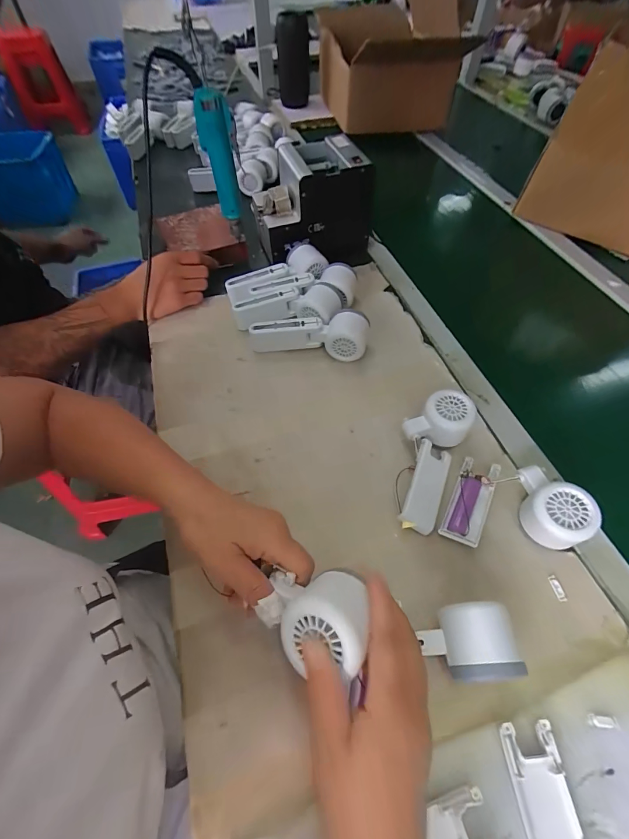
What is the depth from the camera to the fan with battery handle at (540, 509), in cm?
37.0
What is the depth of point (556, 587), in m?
0.351
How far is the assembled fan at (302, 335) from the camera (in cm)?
52.0
